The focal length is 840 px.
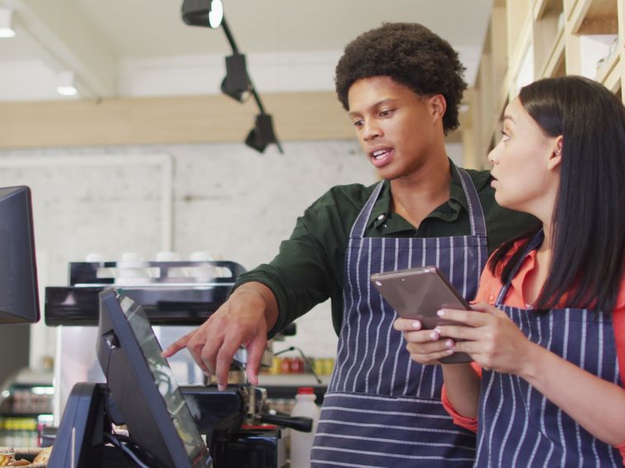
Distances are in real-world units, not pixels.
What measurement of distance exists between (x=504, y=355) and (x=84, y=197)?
5.61 meters

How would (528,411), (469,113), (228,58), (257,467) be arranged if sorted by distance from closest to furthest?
(528,411), (257,467), (228,58), (469,113)

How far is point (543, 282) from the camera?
138 centimetres

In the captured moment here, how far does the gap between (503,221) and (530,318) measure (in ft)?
1.84

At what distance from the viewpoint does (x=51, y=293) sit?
2.17m

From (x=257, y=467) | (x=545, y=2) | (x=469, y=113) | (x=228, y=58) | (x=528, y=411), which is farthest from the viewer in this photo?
(x=469, y=113)

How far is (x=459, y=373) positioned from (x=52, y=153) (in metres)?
5.58

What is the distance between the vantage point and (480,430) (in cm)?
146

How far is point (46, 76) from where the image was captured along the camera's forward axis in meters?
6.63

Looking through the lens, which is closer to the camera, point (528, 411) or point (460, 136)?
point (528, 411)

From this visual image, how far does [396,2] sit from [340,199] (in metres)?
3.98

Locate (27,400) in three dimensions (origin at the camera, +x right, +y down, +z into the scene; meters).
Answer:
(-1.85, 1.08, 5.33)

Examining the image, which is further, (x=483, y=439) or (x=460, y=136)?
(x=460, y=136)

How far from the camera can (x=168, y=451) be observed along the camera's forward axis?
1215 millimetres

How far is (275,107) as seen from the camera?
639 cm

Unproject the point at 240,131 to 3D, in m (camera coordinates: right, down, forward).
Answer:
(-0.55, -0.78, 6.37)

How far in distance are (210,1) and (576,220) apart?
2.37 metres

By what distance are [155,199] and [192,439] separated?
5.21 metres

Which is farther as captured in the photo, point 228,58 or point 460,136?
point 460,136

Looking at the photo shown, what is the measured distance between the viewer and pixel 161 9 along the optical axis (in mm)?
5693

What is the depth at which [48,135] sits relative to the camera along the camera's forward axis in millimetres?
6459

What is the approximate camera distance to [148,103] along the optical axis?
6.49m

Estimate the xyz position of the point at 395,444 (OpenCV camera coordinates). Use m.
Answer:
(0.17, 0.43, 1.73)
